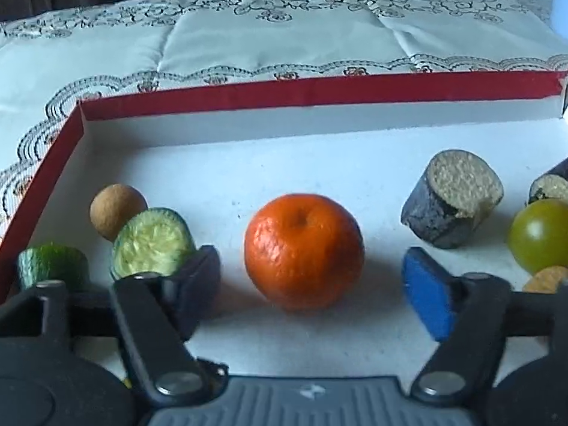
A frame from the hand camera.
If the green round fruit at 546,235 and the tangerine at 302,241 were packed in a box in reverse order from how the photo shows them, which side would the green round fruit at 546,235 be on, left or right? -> left
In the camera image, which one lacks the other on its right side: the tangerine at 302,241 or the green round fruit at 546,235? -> the green round fruit
